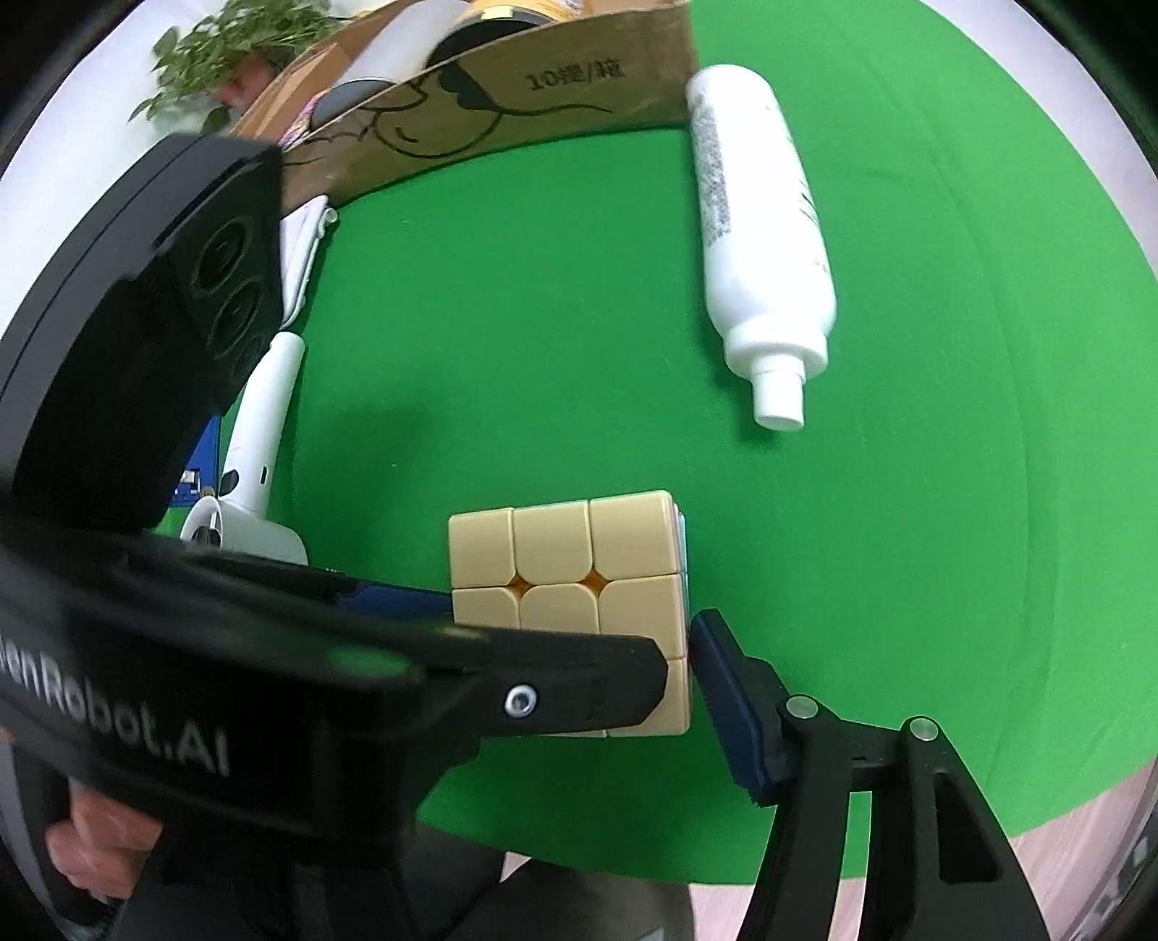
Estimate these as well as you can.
Carrying the white bottle to the cube at (572,572) means a horizontal move to the left in the frame.
Considering only the image's vertical axis, the way the cube at (572,572) lies from the white bottle is down.
